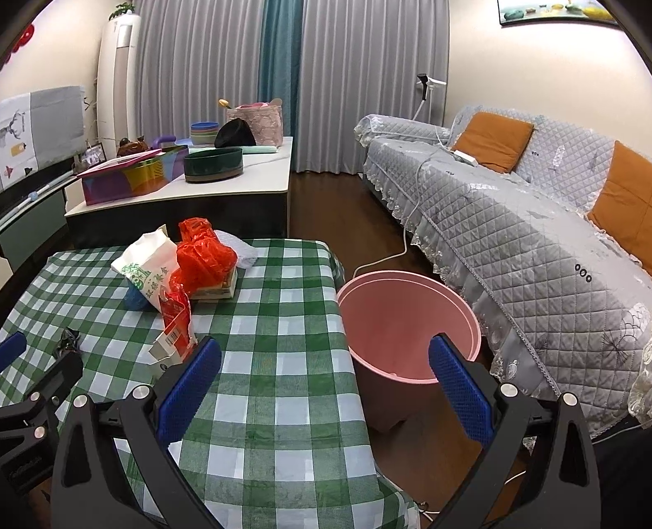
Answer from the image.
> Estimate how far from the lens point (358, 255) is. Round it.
I'd say 1.09 m.
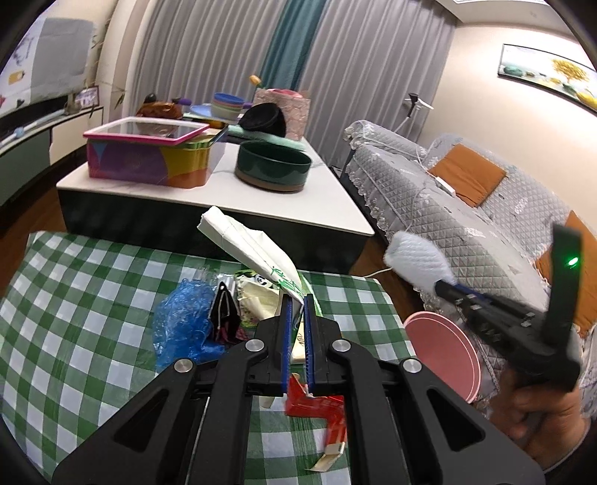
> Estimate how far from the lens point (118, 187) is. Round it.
I'd say 0.27 m.
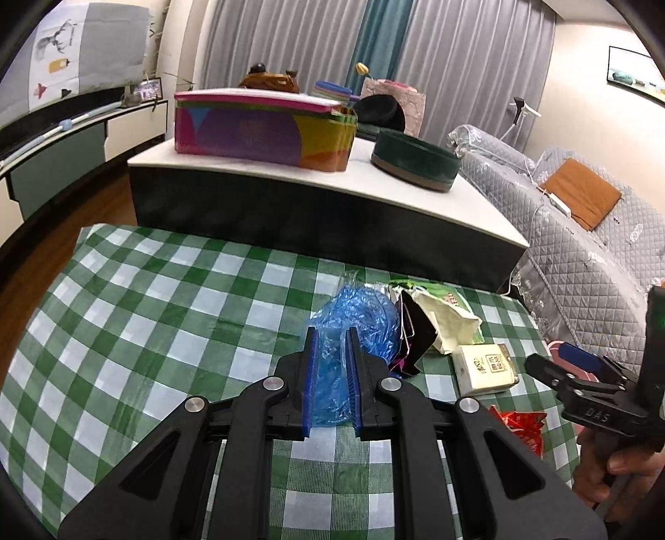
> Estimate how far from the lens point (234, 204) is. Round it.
I'd say 0.28 m.
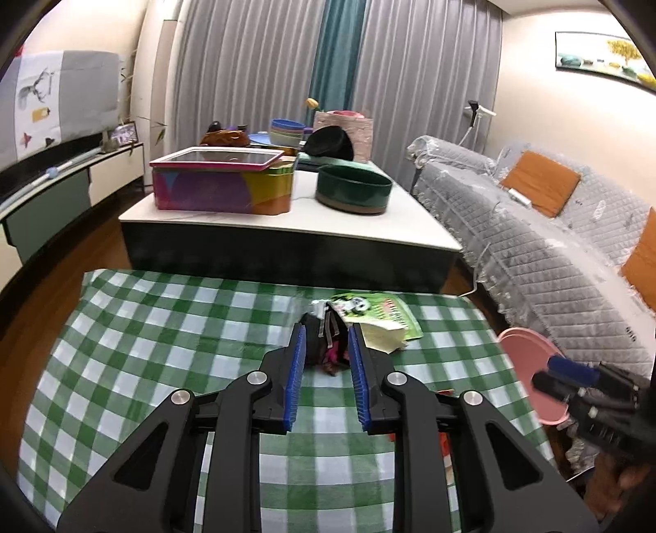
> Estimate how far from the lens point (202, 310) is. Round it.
I'd say 0.32 m.
